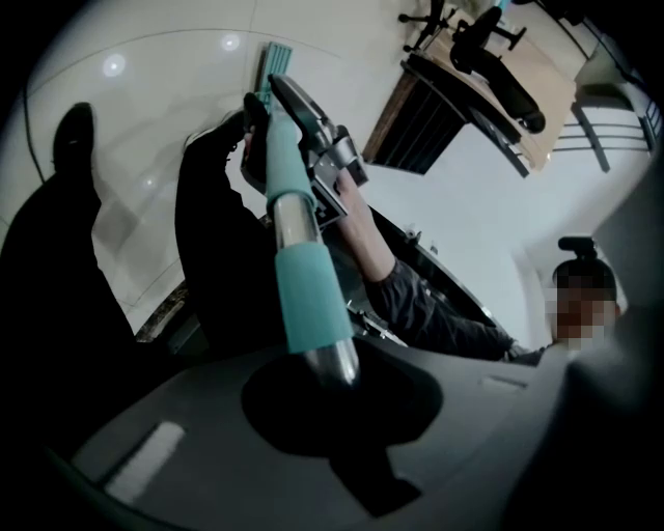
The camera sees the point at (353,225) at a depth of 26.1 cm.
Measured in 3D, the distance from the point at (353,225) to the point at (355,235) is 1.8 cm.
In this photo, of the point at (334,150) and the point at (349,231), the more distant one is the point at (349,231).
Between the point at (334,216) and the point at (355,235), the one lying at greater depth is the point at (355,235).
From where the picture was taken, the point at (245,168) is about 16.5 cm away.
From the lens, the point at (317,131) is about 15.2 cm away.
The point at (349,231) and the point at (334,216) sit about 7.0 cm from each other.
